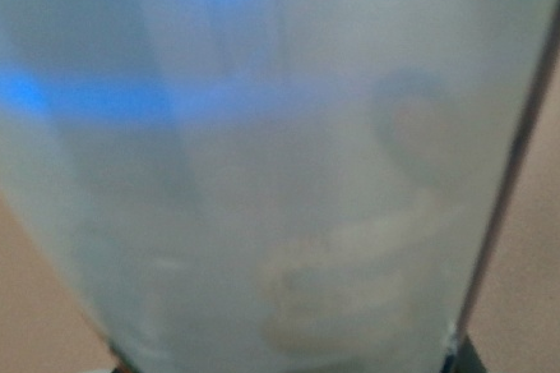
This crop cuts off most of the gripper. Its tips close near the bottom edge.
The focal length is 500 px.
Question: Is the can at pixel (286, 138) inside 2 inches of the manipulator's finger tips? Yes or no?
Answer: no

